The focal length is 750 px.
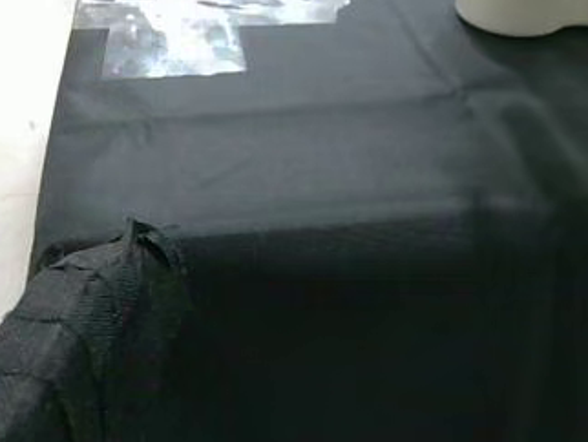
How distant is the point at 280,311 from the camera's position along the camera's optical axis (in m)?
0.238

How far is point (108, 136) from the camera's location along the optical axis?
10.43 inches

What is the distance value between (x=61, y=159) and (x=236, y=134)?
0.195 ft

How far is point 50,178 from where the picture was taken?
24.6cm

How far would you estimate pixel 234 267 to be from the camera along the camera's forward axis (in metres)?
0.233

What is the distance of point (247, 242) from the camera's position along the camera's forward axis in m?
0.234

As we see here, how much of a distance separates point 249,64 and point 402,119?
73mm

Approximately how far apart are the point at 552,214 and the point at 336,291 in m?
0.073

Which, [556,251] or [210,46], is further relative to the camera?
[210,46]

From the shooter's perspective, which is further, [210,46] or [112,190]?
[210,46]

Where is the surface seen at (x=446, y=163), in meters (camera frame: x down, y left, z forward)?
(-0.020, -0.053, 0.252)

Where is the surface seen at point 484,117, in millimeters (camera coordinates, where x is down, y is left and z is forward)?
(-39, -72, 274)

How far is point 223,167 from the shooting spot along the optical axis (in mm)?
251

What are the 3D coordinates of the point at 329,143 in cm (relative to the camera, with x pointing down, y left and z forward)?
(-2.8, -1.3, 26.3)

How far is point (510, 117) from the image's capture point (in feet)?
0.901

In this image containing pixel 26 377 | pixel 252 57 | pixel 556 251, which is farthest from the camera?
pixel 252 57

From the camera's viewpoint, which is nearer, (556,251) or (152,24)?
(556,251)

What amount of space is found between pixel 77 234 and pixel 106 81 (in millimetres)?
93

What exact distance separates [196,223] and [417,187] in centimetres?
7.2

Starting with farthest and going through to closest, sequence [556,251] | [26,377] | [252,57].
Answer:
1. [252,57]
2. [556,251]
3. [26,377]

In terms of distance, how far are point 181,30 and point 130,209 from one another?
13.0 cm

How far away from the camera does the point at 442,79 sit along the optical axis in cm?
29.7

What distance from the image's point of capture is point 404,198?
241 mm
